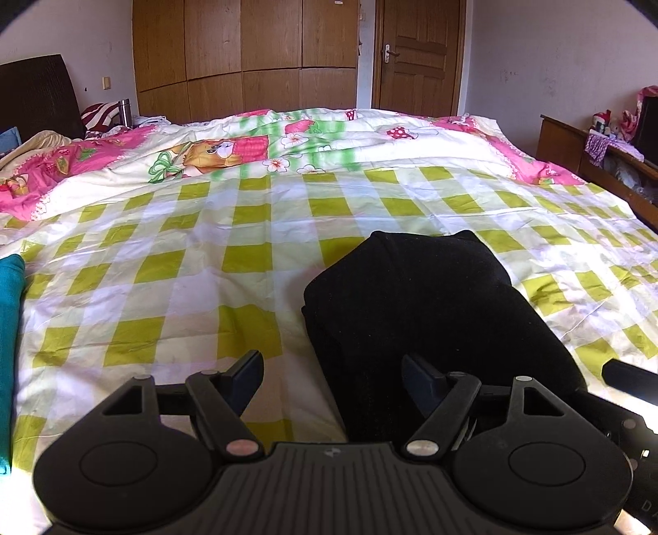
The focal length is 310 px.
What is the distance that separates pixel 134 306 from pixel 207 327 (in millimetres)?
94

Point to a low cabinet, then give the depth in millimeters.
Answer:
(561, 145), 1104 millimeters

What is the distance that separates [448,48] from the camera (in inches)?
82.99

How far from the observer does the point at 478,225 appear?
1.325ft

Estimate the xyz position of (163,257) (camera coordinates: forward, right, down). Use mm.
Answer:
(322, -199, -34)

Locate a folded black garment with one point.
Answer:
[431,308]

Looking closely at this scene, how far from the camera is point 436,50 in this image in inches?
83.48

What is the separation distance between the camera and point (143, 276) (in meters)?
0.29

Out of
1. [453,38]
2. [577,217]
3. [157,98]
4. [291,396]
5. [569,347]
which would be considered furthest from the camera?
[453,38]

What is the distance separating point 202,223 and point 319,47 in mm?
2022

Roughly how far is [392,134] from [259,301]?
0.57m

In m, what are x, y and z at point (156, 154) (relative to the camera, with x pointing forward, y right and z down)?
(0.553, -0.386, -0.291)

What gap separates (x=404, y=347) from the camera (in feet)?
0.58

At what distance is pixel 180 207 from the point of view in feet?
1.41

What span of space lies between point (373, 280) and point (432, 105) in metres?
3.03

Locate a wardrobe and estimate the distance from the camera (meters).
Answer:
(247, 54), 1.603 meters

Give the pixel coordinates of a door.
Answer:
(414, 54)

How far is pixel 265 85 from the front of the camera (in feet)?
5.86

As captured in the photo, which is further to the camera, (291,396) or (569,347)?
(569,347)

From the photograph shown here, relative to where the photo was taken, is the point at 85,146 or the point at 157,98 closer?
the point at 85,146

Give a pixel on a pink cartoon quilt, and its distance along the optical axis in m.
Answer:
(255, 148), 0.580 m

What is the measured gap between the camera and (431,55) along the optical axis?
2154 mm

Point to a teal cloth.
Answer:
[8,350]
